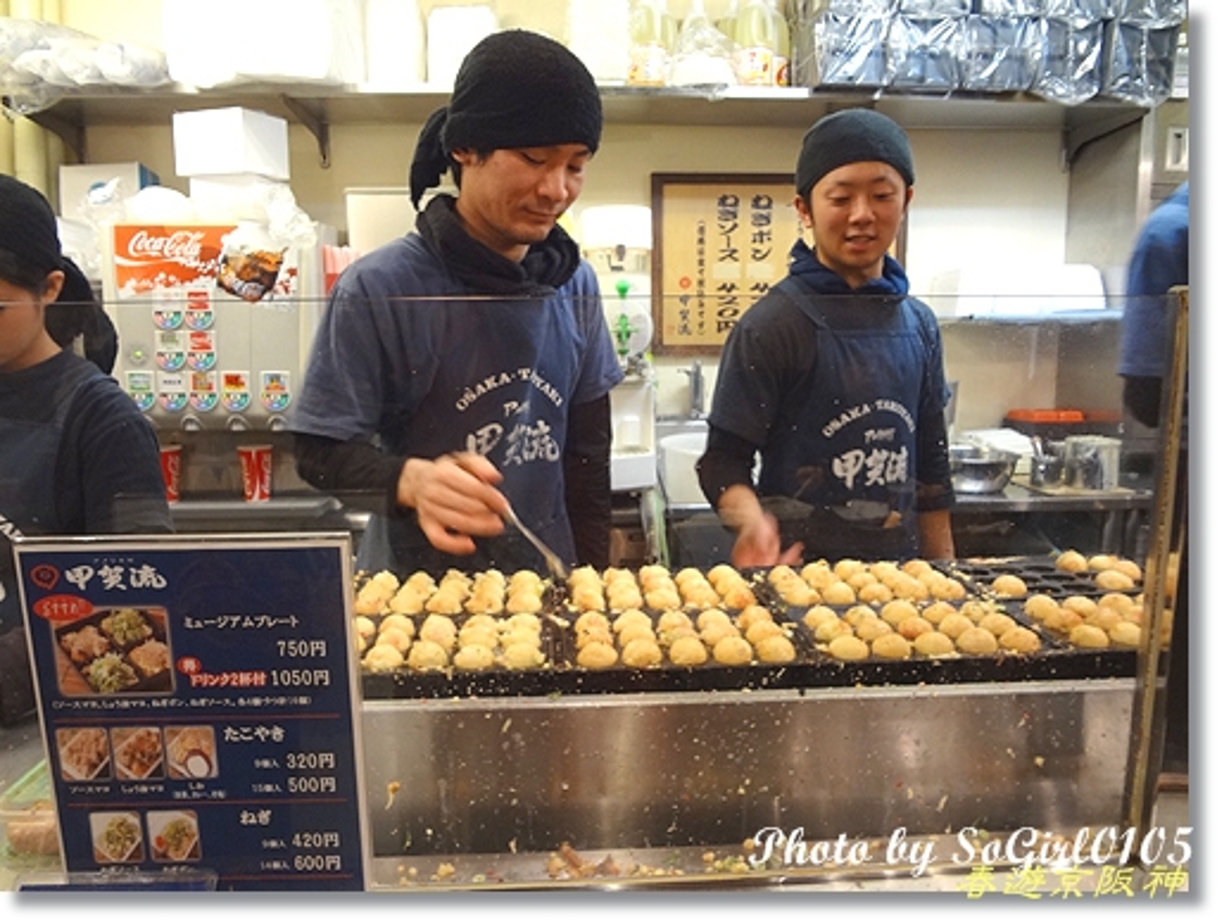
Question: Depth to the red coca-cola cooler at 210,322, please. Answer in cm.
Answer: The red coca-cola cooler at 210,322 sits about 225.3 centimeters away.

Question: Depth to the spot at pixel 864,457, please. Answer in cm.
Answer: The spot at pixel 864,457 sits about 279.9 centimeters away.

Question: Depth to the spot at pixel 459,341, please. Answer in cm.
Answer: The spot at pixel 459,341 sits about 238.6 centimeters away.

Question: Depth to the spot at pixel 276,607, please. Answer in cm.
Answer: The spot at pixel 276,607 sits about 207.6 centimeters away.

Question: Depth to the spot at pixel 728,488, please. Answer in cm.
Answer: The spot at pixel 728,488 sits about 279.6 centimeters away.

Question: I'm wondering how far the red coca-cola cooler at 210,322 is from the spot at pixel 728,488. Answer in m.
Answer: 1.221 meters or so.

